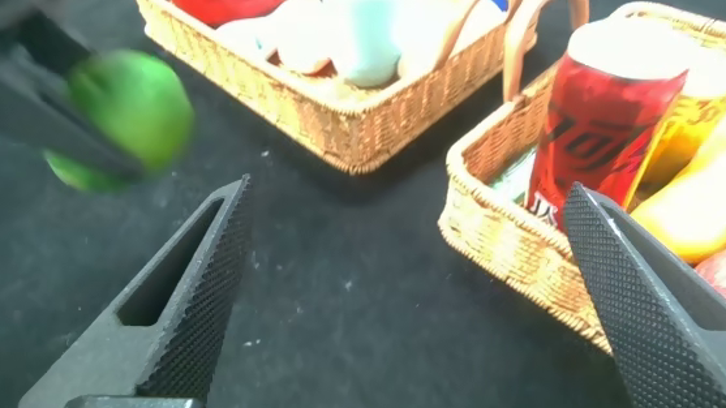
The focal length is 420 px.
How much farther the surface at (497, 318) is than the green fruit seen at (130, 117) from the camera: 4.8 cm.
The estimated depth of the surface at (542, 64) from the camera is 45.4 cm.
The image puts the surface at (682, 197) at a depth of 26.6 cm.
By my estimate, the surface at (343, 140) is 34.4 cm from the camera.
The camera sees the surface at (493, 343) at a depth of 26.0 cm.
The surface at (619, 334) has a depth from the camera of 9.4 cm.
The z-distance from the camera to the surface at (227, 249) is 10.5 cm.
